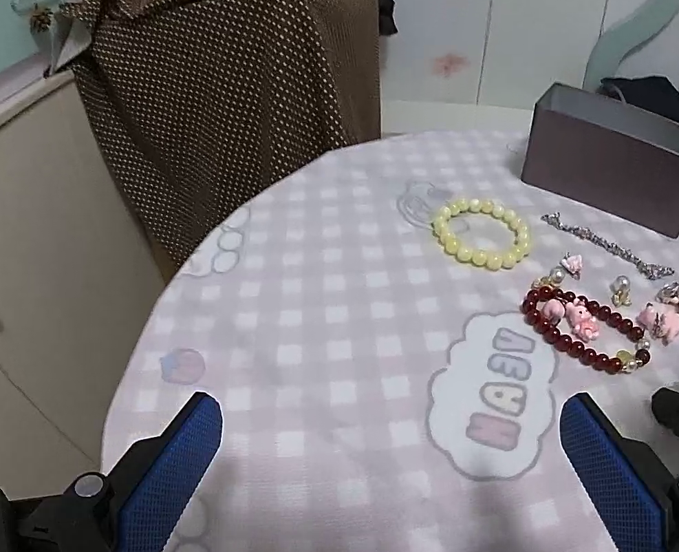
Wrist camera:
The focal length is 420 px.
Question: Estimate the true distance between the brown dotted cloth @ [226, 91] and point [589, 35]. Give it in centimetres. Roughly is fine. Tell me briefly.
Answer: roughly 120 cm

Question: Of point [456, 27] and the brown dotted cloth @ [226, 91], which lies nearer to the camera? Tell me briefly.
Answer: Looks like the brown dotted cloth @ [226, 91].

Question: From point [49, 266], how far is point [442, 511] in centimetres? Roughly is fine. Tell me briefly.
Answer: Just about 72 cm.

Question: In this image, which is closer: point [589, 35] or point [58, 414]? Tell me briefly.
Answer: Should be point [58, 414].

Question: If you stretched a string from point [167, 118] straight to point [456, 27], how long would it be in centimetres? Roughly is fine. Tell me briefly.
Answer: Straight line: 96 cm.

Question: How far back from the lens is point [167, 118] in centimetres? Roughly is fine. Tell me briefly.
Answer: Roughly 69 cm from the viewpoint.

